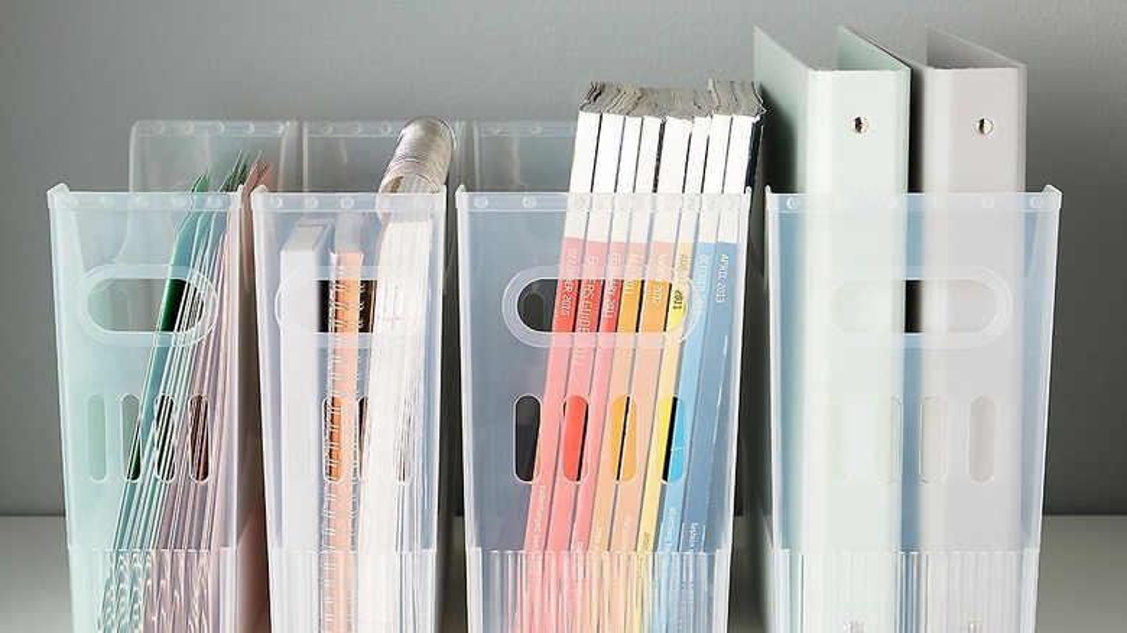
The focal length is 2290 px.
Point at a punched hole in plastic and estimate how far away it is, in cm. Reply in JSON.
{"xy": [526, 437], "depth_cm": 118.4}
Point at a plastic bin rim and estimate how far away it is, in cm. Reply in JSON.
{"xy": [915, 203], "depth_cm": 113.3}
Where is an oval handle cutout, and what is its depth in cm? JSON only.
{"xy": [146, 305], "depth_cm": 118.3}
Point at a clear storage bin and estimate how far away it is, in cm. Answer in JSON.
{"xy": [210, 152], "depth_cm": 136.2}
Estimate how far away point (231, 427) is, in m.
1.17
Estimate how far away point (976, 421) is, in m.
1.16
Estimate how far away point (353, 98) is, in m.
1.44
